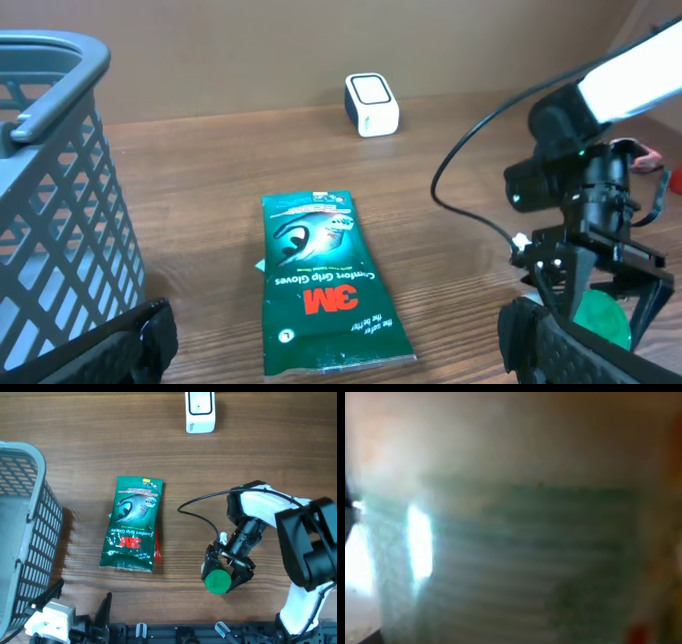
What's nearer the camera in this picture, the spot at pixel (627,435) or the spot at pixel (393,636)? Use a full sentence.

Of the spot at pixel (627,435) and the spot at pixel (393,636), the camera is closer to the spot at pixel (627,435).

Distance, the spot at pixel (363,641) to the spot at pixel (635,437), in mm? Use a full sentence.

The distance of the spot at pixel (363,641) from the spot at pixel (635,437) is about 73 millimeters.

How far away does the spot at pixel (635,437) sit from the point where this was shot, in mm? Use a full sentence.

The estimated depth of the spot at pixel (635,437) from the camera is 55 millimeters.

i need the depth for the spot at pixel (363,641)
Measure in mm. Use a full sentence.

In this image, the depth of the spot at pixel (363,641) is roughly 71 millimeters.

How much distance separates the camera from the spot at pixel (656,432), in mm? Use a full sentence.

From the look of it, the spot at pixel (656,432) is 56 millimeters from the camera.

